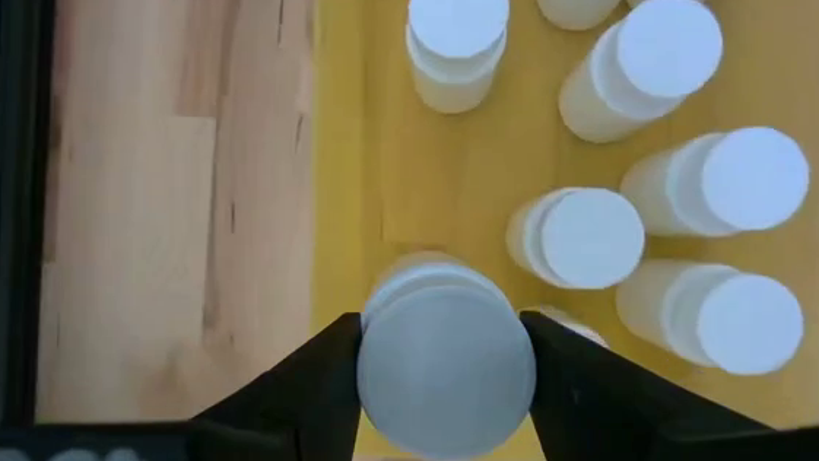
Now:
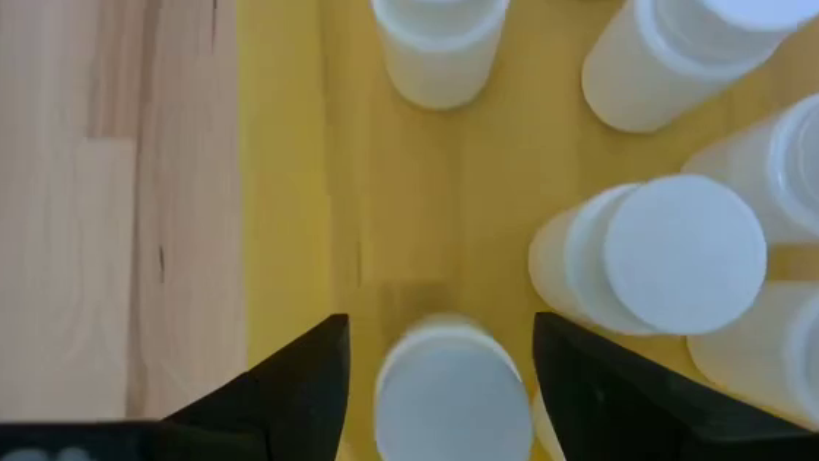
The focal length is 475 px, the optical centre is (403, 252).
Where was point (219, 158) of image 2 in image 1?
[279, 139]
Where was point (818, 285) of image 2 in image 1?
[691, 265]
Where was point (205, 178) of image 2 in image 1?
[267, 154]
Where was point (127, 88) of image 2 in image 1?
[209, 78]
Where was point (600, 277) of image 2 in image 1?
[540, 250]
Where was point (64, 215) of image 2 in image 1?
[159, 174]
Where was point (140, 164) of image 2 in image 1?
[218, 139]
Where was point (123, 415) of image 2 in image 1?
[201, 325]
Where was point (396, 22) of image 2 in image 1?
[422, 64]
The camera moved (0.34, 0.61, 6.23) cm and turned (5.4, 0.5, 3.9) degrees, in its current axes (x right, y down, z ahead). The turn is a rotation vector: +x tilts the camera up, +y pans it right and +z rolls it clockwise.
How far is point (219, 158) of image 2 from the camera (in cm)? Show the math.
In image 1: (279, 139)
Lens distortion: small
Without the rotation = (279, 139) rotated by (-5.4, -0.5, -3.9) degrees = (271, 194)
Shift in x = 271 - 219 = 52 px
Pixels from centre = 271 - 403 = -132 px
Depth = (focal length * move right - pixels from centre * move ahead) / shift = (475 * 0.34 - (-132) * 6.23) / 52 = (161.5 - (-822.36)) / 52 = 983.86 / 52 = 18.9 cm
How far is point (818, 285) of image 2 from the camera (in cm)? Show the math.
In image 1: (691, 265)
Lens distortion: small
Without the rotation = (691, 265) rotated by (-5.4, -0.5, -3.9) degrees = (689, 290)
Shift in x = 689 - 818 = -129 px
Pixels from centre = 689 - 403 = 286 px
Depth = (focal length * move right - pixels from centre * move ahead) / shift = (475 * 0.34 - 286 * 6.23) / (-129) = (161.5 - 1781.78) / (-129) = -1620.28 / (-129) = 12.6 cm
